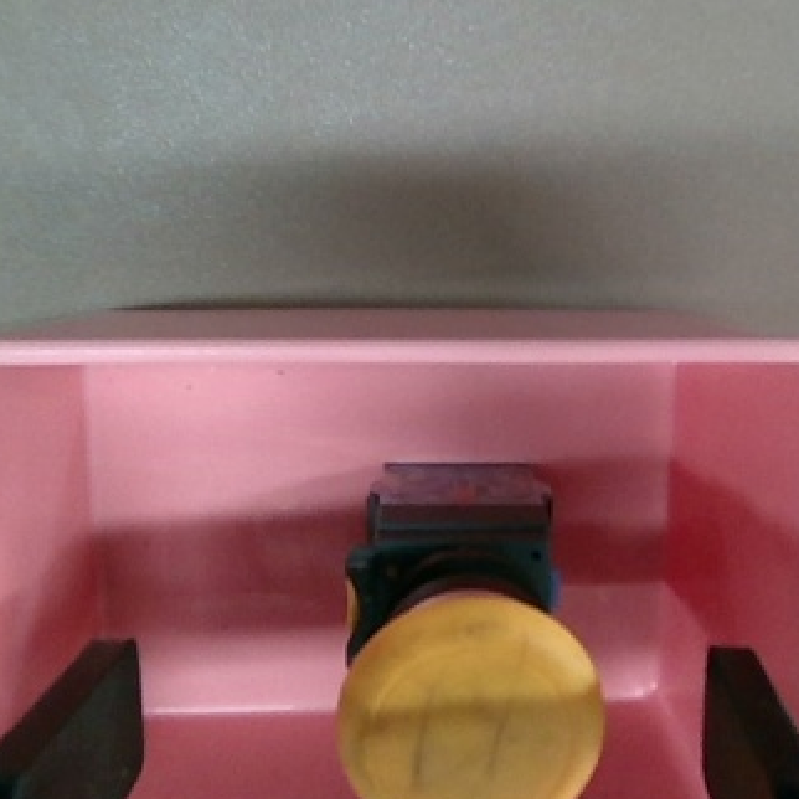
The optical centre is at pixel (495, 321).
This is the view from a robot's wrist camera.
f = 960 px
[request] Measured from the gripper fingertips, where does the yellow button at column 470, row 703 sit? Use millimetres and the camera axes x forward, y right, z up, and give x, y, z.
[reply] (-28, 7, 6)
